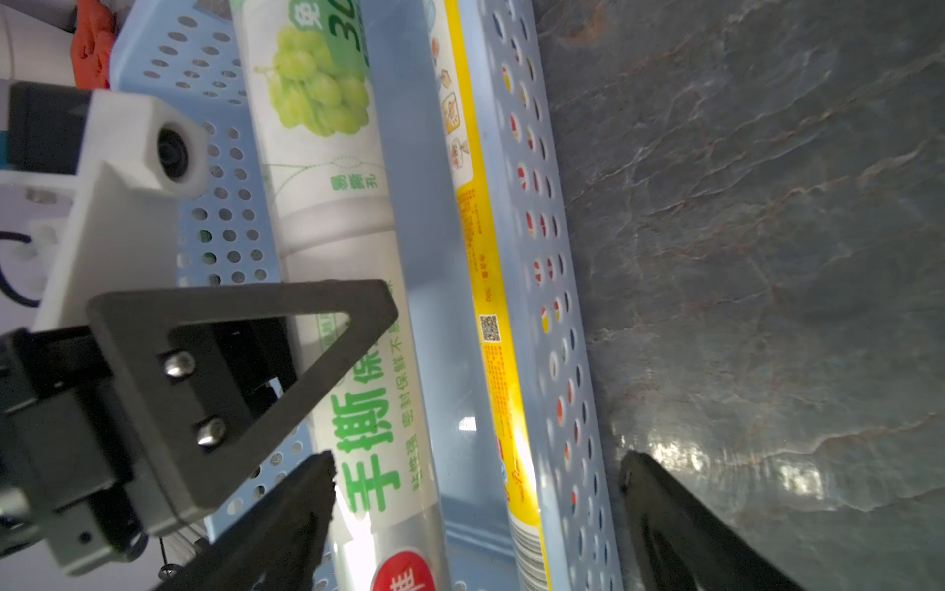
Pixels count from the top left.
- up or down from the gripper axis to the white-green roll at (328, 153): up
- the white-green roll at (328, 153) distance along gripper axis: 6.4 centimetres
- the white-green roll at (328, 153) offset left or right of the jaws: left by 5.3 centimetres
